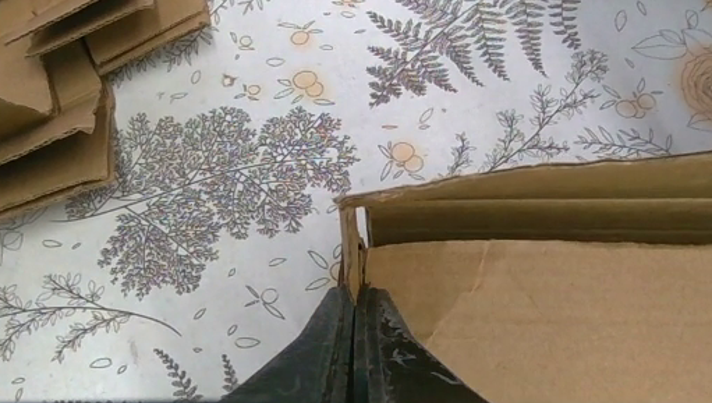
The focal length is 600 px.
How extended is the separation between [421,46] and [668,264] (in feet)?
0.542

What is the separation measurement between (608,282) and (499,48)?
0.157 metres

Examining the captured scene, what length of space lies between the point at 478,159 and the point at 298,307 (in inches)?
4.02

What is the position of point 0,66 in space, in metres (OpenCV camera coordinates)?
(-0.155, -0.059, 0.266)

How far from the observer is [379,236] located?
6.73 inches

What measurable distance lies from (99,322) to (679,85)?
0.915ft

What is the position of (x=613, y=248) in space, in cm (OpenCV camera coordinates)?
(7.3, 1.4, 16.8)

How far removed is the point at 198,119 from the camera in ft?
0.927

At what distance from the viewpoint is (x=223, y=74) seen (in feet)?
0.956

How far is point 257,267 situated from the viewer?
254 mm

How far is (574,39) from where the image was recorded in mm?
288

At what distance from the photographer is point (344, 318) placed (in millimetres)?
115

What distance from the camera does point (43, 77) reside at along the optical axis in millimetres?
258

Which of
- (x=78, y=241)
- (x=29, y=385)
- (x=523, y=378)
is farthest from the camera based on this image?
(x=78, y=241)

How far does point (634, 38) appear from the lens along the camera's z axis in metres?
0.287

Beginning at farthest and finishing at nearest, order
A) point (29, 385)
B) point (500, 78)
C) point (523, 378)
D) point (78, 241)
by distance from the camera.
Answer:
point (500, 78) > point (78, 241) > point (29, 385) > point (523, 378)

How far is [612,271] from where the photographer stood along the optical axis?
0.545 ft

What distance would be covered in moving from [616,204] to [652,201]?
1.1cm

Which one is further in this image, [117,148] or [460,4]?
[460,4]

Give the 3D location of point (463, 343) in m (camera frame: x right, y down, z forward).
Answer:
(0.029, 0.038, 0.157)

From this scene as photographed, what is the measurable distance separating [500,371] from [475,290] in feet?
0.073
